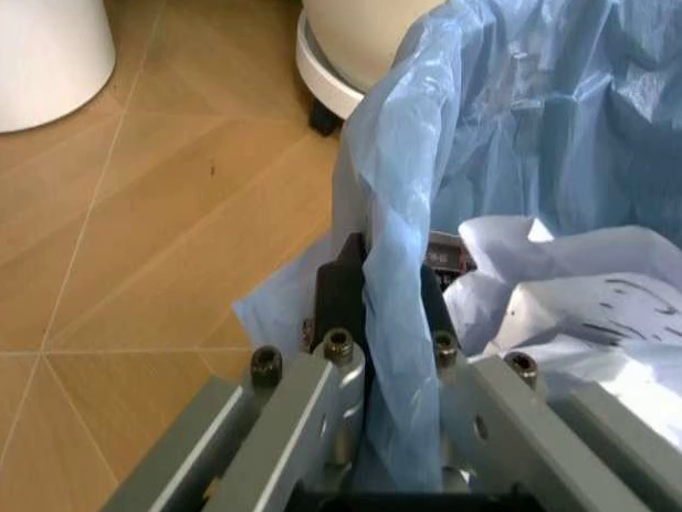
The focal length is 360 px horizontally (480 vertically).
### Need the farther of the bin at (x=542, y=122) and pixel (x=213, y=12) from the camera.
pixel (x=213, y=12)

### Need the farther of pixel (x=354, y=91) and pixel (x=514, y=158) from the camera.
pixel (x=354, y=91)

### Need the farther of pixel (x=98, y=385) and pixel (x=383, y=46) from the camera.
pixel (x=383, y=46)

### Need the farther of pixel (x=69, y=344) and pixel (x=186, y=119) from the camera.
pixel (x=186, y=119)

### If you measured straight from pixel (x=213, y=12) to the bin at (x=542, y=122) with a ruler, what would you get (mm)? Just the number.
966

